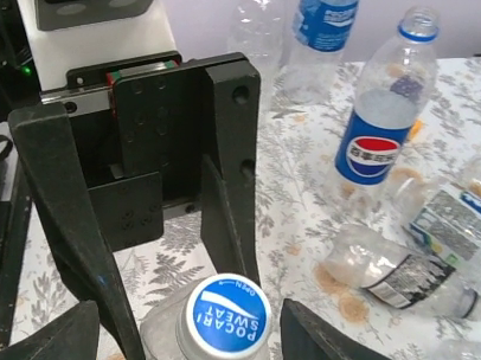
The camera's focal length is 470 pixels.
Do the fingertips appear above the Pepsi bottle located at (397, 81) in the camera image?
no

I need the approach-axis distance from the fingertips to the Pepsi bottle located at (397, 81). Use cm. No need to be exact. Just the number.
28

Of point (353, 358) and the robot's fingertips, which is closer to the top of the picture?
the robot's fingertips

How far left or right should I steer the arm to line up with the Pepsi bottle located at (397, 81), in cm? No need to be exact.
right 17

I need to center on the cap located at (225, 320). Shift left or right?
right

